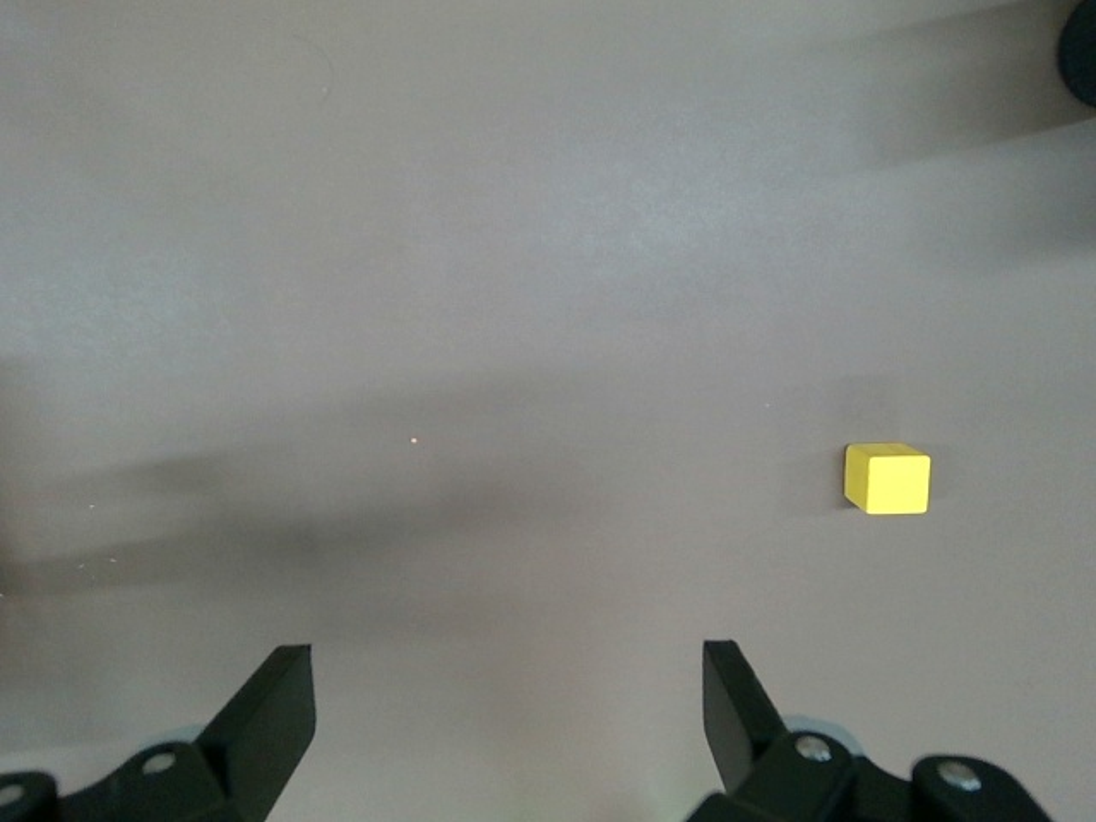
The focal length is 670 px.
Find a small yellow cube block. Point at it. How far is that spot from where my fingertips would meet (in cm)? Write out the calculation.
Where the fingertips would meet: at (508, 654), depth ≈ 16.4 cm
Small yellow cube block: at (884, 471), depth ≈ 53.6 cm
Forward = object depth − fingertip depth = 53.6 − 16.4 = 37.2 cm
Right of the fingertips ≈ 28.1 cm
Down from the fingertips ≈ -1.2 cm
Total distance = √(forward² + right² + down²) = √(37.2² + 28.1² + (-1.2)²) = 46.6 cm
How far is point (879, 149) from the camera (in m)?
0.534
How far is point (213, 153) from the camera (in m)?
0.551
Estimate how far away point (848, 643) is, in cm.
61.7
